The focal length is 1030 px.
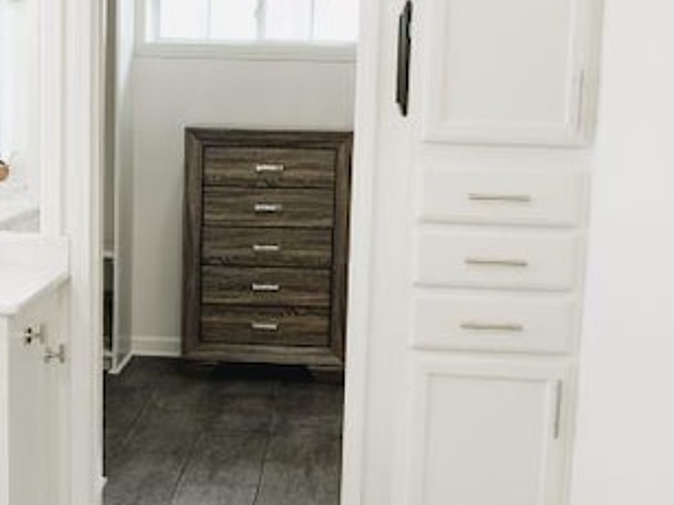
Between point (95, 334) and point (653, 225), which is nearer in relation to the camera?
point (653, 225)

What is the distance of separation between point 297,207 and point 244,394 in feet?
3.14

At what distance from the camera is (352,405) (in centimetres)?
329

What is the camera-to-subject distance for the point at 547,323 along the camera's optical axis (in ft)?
9.13

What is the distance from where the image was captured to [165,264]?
557 cm

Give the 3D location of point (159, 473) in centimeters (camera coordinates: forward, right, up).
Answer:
(397, -69, -85)

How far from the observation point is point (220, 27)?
219 inches

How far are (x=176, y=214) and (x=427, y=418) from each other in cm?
301

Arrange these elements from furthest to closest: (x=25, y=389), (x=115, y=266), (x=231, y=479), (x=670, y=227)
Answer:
(x=115, y=266), (x=231, y=479), (x=25, y=389), (x=670, y=227)

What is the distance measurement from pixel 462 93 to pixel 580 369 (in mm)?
786

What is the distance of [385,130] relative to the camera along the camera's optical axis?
10.4 feet

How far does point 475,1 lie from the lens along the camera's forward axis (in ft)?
8.76

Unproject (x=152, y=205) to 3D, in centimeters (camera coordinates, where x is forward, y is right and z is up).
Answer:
(552, -100, 26)

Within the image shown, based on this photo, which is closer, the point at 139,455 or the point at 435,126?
the point at 435,126

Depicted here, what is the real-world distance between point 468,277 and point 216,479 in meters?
1.63

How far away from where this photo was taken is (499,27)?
8.80ft

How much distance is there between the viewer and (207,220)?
5.12 meters

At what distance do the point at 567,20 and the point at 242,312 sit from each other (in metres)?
2.88

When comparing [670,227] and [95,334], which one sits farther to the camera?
[95,334]

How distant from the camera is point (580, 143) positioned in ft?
8.93

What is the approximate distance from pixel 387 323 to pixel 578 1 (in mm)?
1140

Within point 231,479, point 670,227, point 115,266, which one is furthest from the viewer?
point 115,266

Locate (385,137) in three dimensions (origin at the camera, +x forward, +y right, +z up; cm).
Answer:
(318, 15, 35)
